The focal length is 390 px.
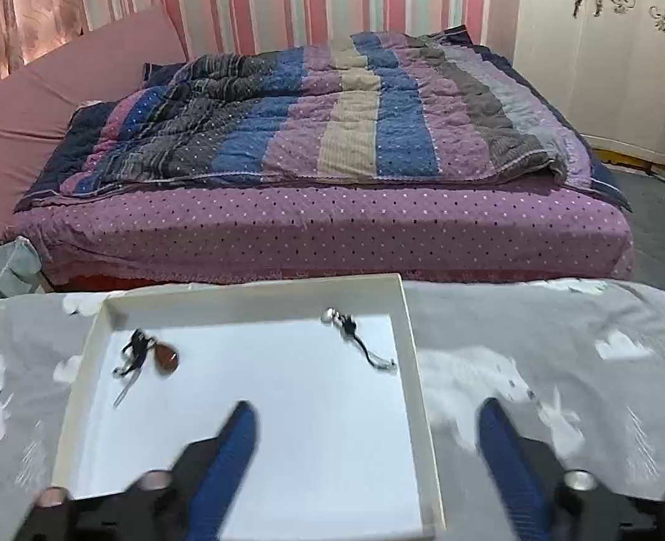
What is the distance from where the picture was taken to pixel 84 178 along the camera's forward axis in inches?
47.28

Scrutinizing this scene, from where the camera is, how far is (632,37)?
1451 millimetres

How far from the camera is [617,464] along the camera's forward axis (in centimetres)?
23.8

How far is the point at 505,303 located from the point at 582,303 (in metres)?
0.098

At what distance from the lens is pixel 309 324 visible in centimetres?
38.1

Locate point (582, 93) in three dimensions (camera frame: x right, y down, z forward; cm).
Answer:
(148.5, -112.3, 181.3)

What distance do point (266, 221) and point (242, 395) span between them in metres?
0.723

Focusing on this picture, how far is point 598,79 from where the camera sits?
5.641 ft

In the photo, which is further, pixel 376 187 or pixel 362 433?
pixel 376 187

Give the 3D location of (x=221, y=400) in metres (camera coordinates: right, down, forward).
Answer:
(-0.102, 0.116, 0.327)

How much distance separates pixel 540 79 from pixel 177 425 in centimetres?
238.3

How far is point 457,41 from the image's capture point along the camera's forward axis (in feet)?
7.168

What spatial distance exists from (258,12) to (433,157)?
6.967 ft

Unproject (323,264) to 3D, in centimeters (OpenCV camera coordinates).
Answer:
(-2.5, -1.8, 106.9)

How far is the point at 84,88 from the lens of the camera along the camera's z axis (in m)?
1.532

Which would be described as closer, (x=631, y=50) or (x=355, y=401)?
(x=355, y=401)

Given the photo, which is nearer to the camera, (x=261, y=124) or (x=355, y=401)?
(x=355, y=401)

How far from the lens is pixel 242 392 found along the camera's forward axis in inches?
13.08

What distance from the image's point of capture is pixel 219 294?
1.245ft

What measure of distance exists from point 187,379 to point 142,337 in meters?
0.070

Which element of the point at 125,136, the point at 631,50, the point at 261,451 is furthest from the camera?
the point at 631,50

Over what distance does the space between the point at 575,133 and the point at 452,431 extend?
128.5 cm

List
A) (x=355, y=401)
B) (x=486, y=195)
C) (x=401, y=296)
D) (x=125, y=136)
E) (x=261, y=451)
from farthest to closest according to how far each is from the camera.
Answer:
(x=125, y=136)
(x=486, y=195)
(x=401, y=296)
(x=355, y=401)
(x=261, y=451)
